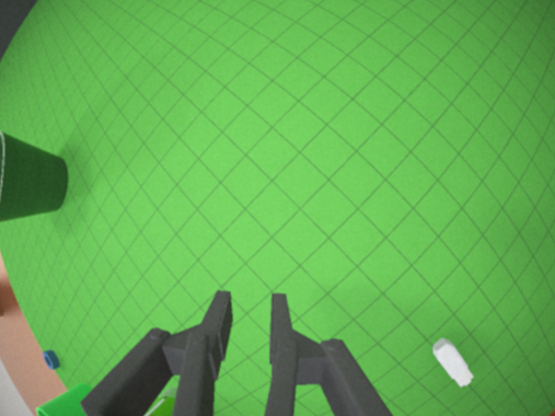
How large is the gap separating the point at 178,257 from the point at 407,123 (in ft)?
0.603

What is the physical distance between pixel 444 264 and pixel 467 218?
0.111 ft

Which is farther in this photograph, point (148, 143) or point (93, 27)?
point (93, 27)

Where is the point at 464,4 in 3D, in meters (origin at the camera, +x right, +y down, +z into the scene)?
(0.163, -0.176, 0.134)

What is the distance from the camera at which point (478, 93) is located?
136 millimetres

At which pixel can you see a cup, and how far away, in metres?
(27,180), 0.156 metres

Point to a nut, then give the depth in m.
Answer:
(53, 359), 0.214 m

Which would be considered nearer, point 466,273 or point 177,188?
point 466,273

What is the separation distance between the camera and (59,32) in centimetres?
24.5

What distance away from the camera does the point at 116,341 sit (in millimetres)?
194

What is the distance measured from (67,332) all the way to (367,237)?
1.111ft

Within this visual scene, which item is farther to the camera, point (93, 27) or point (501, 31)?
point (93, 27)

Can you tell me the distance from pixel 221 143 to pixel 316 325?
0.454 ft

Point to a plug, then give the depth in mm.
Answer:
(452, 361), 124 mm

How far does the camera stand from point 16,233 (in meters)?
0.244

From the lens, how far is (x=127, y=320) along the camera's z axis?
19.0 cm

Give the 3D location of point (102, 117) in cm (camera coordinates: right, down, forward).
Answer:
(-17.0, -8.8, 20.2)

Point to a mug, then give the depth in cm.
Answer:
(66, 404), 16.2 cm

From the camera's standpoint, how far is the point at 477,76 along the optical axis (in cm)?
13.5

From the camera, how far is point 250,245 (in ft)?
0.550

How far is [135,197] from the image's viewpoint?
189 mm
